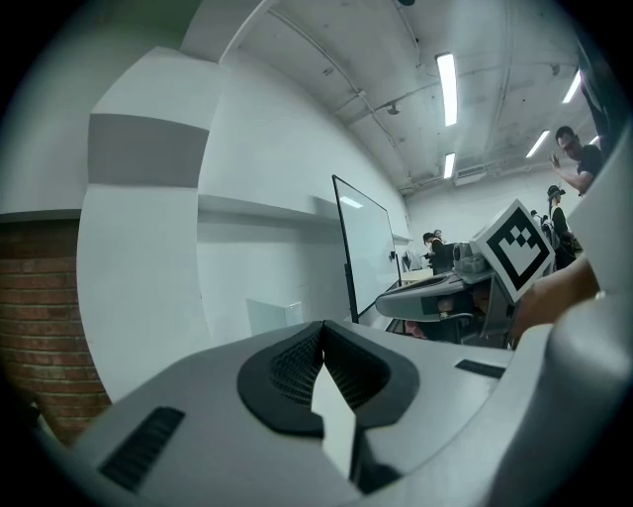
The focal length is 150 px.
> How far back from the lens is the spot at pixel 385,151? Measure in m. Reply in plain English.
The spot at pixel 385,151 lies at roughly 2.416 m from the camera.
> i need the depth for the spot at pixel 353,362
Measure in m. Reply in plain English.
The camera sees the spot at pixel 353,362 at a depth of 0.072 m.
> Which one's nearer, the spot at pixel 276,251 or the spot at pixel 341,359? Reply in plain English.
Comparing how far the spot at pixel 276,251 and the spot at pixel 341,359 are from the camera, the nearer is the spot at pixel 341,359.
> depth of the spot at pixel 289,348
Measure in m. Reply in plain English.
The estimated depth of the spot at pixel 289,348 from the camera is 0.072 m.
> What distance separates the spot at pixel 378,138 from the camera? Measure in m. Reply in plain English.
The spot at pixel 378,138 lies at roughly 2.095 m from the camera.
> How far away does the spot at pixel 320,288 sit from the point where this was shot? Measure in m. Reply in plain English.
Looking through the camera, the spot at pixel 320,288 is about 1.065 m away.
